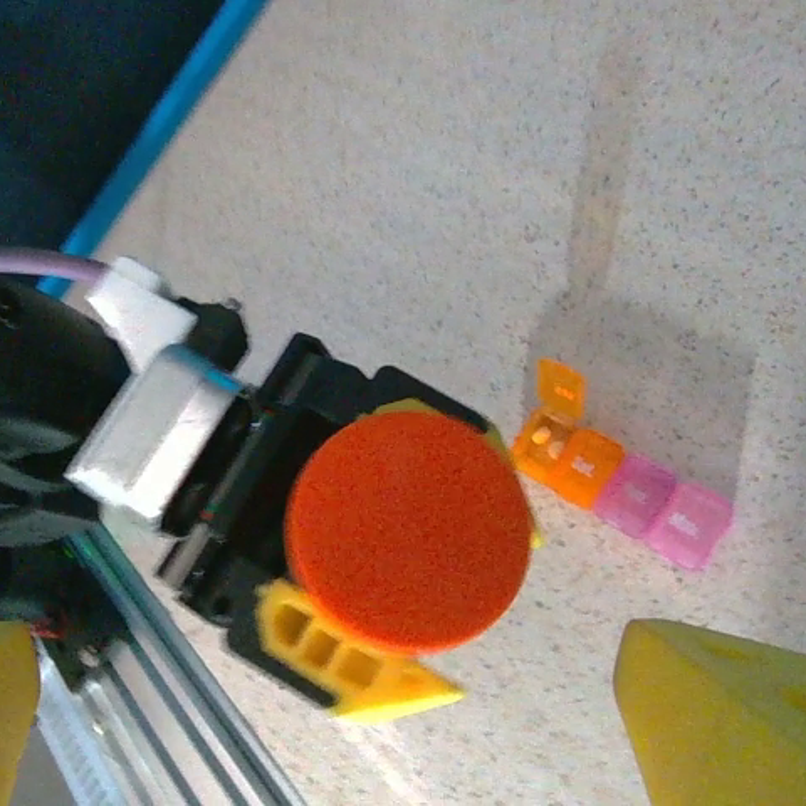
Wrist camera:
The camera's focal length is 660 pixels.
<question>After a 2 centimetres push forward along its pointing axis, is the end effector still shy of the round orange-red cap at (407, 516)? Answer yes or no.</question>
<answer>Yes</answer>
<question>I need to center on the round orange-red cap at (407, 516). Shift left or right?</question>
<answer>Right for the round orange-red cap at (407, 516).</answer>
